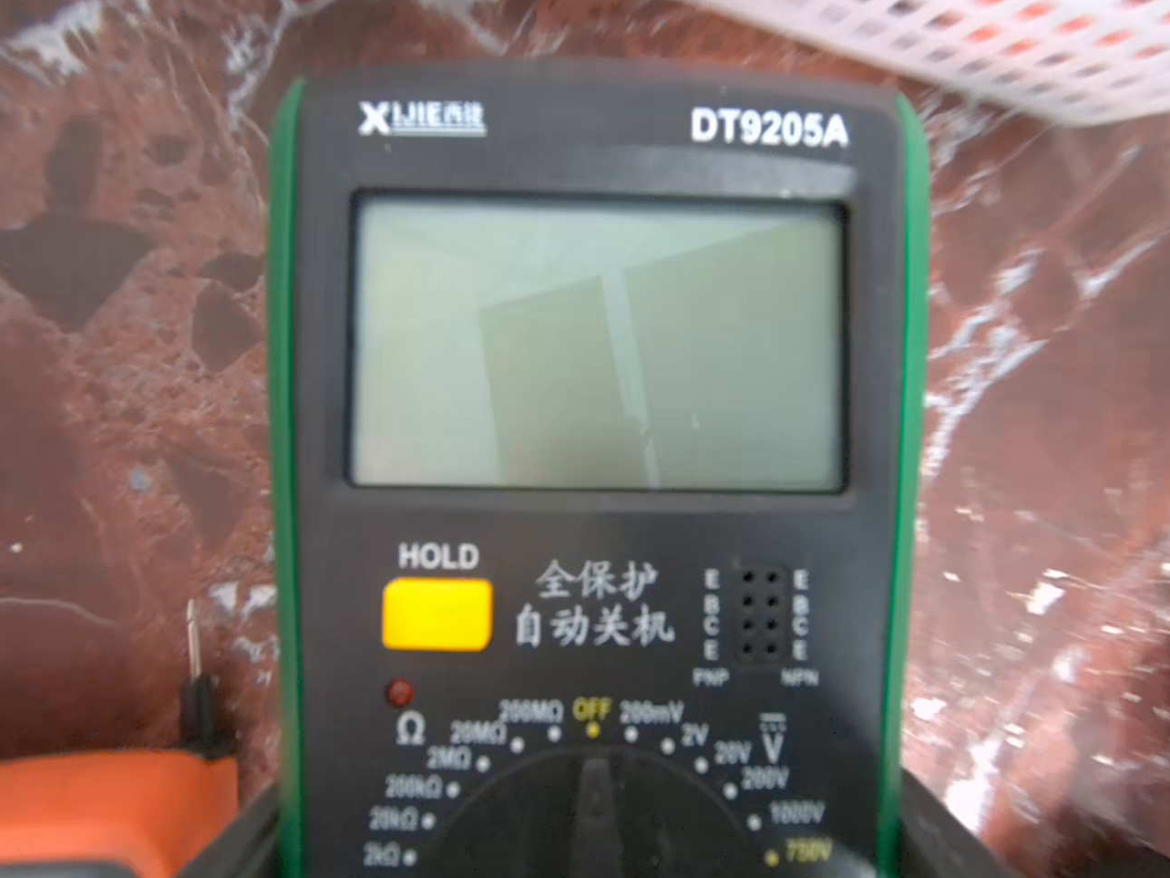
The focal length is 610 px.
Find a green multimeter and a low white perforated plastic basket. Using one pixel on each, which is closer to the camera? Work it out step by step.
Green multimeter: at (599, 265), depth ≈ 7.7 cm
Low white perforated plastic basket: at (1079, 15), depth ≈ 12.8 cm
Depths: 7.7 < 12.8
Answer: green multimeter
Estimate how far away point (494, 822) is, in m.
0.072
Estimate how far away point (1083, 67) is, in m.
0.148
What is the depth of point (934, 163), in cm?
18.0
